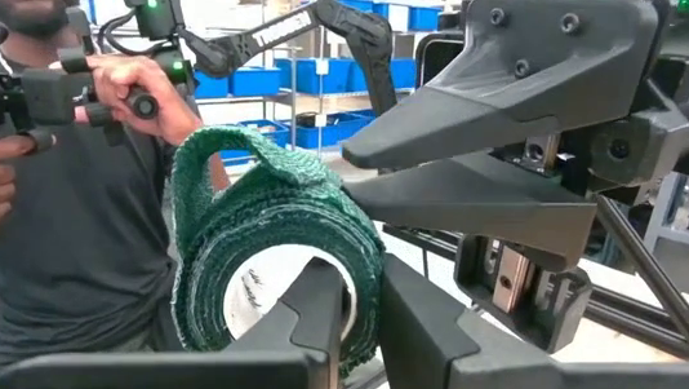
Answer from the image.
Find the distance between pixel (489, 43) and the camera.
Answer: 0.134 m from the camera.
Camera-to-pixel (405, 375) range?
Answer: Estimated at 0.078 m.
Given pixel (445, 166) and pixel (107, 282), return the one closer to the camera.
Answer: pixel (445, 166)
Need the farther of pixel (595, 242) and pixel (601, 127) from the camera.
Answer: I'd go with pixel (595, 242).
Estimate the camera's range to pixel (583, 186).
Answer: Around 0.146 m.
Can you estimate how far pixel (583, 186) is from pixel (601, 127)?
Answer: Around 0.021 m, point to point.
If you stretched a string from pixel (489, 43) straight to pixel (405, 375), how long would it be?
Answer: ~0.104 m
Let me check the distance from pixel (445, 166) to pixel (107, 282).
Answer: My estimate is 0.700 m.
